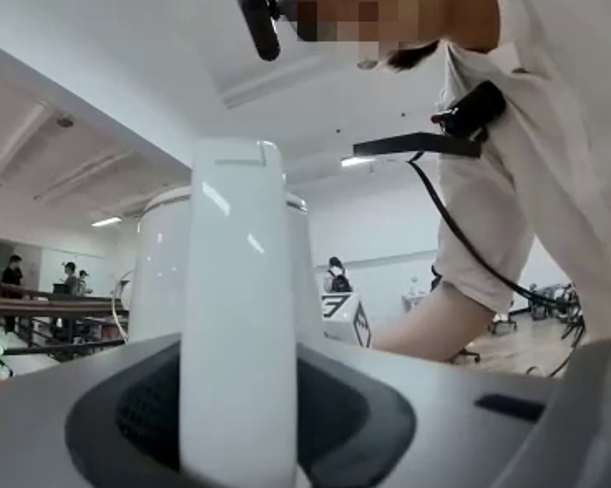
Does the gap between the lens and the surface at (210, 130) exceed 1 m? Yes.
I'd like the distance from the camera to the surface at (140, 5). The image puts the surface at (140, 5) at a depth of 1.40 m.
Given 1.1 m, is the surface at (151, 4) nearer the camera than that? No.
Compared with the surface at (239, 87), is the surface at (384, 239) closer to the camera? No.
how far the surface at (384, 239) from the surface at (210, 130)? A string stretched from the surface at (384, 239) to the surface at (210, 130) would measure 3.95 m.
